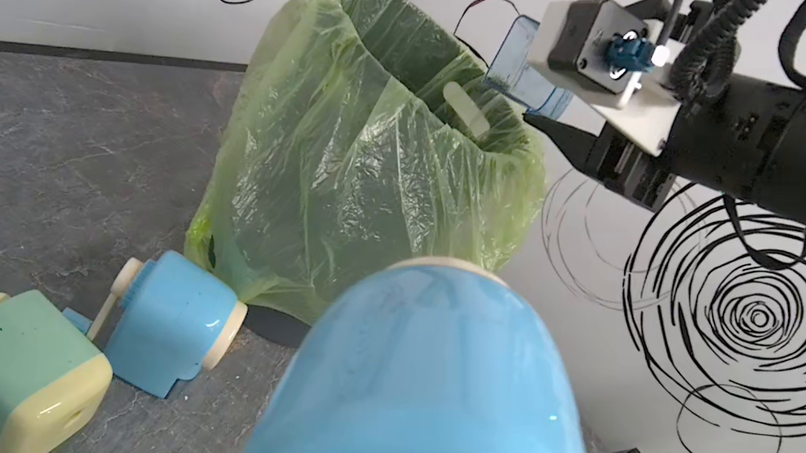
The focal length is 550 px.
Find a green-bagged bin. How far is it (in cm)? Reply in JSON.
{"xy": [355, 179], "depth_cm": 32.6}
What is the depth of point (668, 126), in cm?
30.0
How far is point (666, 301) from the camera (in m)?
0.724
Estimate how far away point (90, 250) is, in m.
0.424
